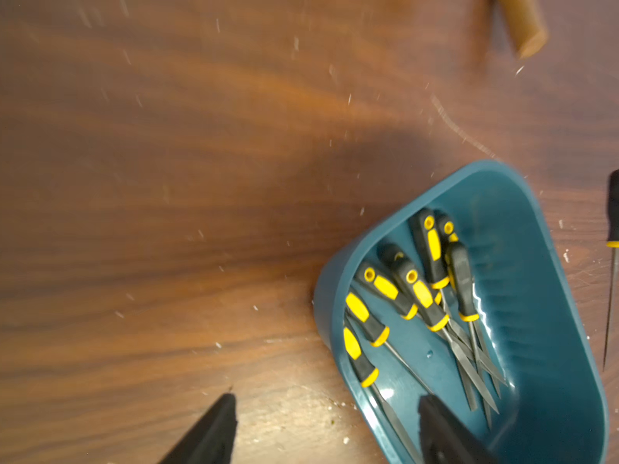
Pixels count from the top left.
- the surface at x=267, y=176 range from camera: 176 mm
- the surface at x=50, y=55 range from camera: 146 mm
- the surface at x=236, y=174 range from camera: 170 mm
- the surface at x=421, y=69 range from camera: 226 mm
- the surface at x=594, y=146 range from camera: 311 mm
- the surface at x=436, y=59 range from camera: 233 mm
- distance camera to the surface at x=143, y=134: 155 mm
